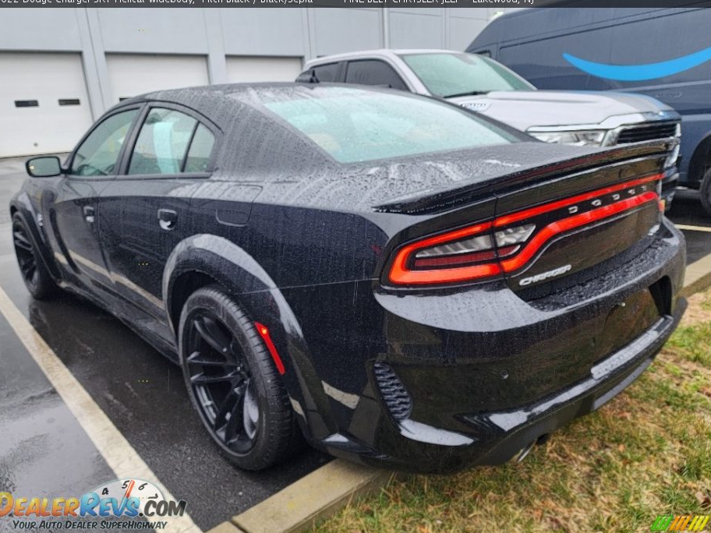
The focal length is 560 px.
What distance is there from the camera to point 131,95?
19323mm

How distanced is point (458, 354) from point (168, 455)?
4.92ft

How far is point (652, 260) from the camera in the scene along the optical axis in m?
2.09

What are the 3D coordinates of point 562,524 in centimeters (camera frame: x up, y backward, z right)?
(-88, -189, 70)

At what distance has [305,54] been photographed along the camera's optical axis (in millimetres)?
22783

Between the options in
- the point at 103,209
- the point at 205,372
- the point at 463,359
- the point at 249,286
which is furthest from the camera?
the point at 103,209

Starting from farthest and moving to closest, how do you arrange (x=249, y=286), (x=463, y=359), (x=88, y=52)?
(x=88, y=52)
(x=249, y=286)
(x=463, y=359)

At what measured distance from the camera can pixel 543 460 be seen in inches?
85.6

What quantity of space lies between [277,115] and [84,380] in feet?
6.27

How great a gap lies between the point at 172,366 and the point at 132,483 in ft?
3.54

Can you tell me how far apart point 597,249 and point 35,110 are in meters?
20.7

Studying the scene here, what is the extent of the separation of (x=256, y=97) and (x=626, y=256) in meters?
1.68

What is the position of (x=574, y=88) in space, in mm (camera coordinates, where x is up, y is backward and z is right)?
(2203, -6914, 2705)

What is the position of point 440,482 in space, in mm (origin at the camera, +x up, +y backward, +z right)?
(-810, -2082, 317)

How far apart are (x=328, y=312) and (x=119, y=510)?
116 cm

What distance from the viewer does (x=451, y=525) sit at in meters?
1.90

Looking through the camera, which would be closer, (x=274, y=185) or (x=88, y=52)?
(x=274, y=185)

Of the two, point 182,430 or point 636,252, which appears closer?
point 636,252

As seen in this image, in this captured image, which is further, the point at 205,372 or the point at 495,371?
the point at 205,372

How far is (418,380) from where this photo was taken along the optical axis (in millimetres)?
1627

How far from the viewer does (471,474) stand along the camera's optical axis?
2.10 metres

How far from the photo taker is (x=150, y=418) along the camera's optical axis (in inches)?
107

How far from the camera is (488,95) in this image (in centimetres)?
537
